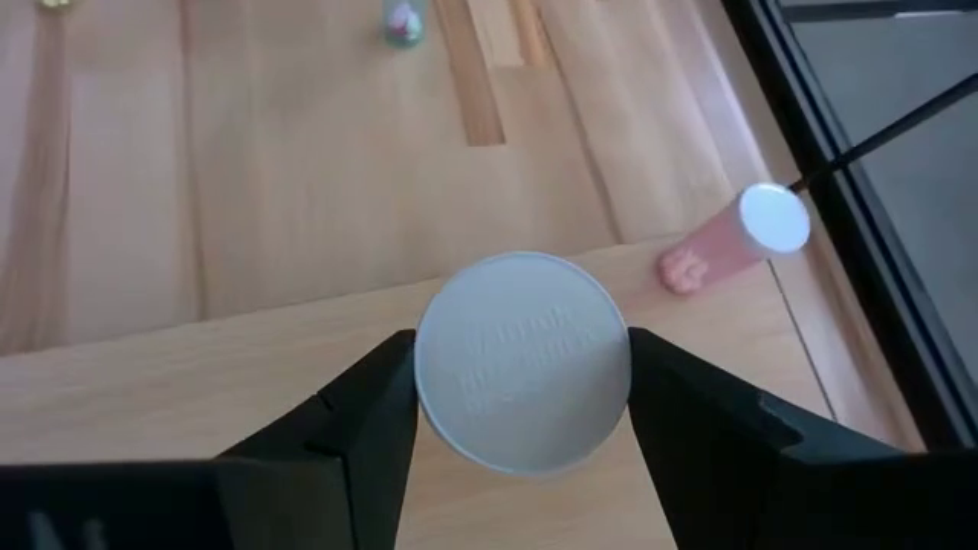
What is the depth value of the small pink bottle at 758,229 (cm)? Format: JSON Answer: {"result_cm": 16.4}
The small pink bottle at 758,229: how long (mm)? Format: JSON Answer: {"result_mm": 64}
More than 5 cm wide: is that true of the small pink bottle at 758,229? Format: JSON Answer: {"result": false}
